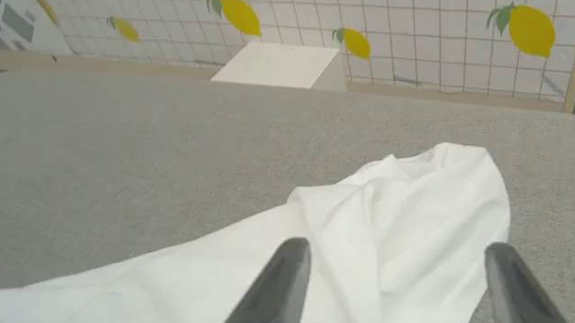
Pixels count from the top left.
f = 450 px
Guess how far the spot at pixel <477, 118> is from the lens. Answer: 339 millimetres
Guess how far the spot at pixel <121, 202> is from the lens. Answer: 344 millimetres
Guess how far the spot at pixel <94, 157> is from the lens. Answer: 402 millimetres
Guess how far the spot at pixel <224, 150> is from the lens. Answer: 369 millimetres
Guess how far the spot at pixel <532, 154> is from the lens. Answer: 291 millimetres
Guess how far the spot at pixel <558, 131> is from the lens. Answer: 306 millimetres
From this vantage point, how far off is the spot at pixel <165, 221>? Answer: 317 millimetres
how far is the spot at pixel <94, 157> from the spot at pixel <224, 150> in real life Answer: 112 millimetres
